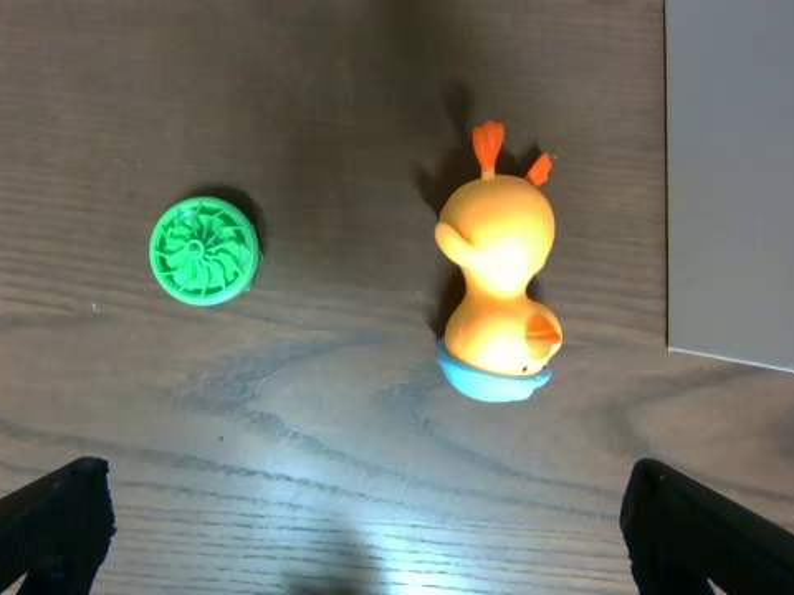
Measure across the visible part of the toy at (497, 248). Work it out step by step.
Real size ≈ 12.3 cm
Edge pixels: (496, 123), (500, 400)
Size in the image = sqrt((500 - 496)^2 + (400 - 123)^2) = 277 px
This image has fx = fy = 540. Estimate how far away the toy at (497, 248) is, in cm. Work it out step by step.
Depth = focal length * real size / size in the image = 540 * 12.3 / 277 = 24.0 cm
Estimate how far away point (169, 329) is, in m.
0.281
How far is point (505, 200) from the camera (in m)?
0.238
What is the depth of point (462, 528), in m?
0.282
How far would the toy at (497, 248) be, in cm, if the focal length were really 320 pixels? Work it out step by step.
Depth = focal length * real size / size in the image = 320 * 12.3 / 277 = 14.2 cm
